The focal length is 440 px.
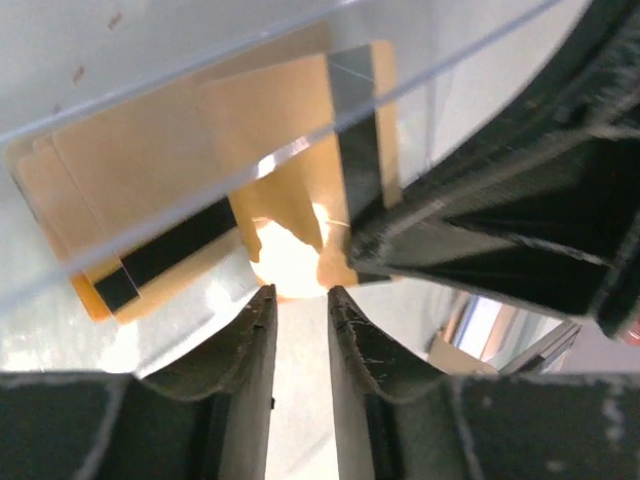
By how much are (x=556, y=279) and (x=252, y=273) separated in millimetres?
106

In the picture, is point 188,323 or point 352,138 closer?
point 352,138

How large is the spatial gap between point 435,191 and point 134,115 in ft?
0.29

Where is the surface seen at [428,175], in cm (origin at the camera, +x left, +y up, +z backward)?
(-3.5, 2.1, -14.6)

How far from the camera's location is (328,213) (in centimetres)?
14.4

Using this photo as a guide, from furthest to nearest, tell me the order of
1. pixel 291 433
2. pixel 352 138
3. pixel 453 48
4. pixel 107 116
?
pixel 291 433 → pixel 453 48 → pixel 352 138 → pixel 107 116

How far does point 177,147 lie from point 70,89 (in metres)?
0.03

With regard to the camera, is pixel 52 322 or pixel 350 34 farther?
pixel 350 34

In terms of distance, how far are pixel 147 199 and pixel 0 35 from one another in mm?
49

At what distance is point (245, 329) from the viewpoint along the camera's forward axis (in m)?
0.10

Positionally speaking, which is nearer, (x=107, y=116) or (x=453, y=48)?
(x=107, y=116)

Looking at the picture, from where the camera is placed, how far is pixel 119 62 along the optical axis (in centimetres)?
10.7

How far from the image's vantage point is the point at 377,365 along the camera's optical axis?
0.267 ft

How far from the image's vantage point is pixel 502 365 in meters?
0.52

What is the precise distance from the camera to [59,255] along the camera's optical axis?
0.375 feet

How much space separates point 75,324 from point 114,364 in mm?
23

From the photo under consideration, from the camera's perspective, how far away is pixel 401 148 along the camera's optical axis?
0.20 m

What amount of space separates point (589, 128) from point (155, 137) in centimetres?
11.3

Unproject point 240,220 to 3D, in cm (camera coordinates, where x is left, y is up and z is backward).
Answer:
(2.6, 0.6, -14.2)

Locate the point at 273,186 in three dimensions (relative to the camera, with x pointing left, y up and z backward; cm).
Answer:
(1.4, 1.6, -13.5)

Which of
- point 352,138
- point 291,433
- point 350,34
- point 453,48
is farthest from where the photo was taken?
point 291,433

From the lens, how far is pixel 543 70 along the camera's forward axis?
0.444 ft

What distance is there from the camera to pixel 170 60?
115mm
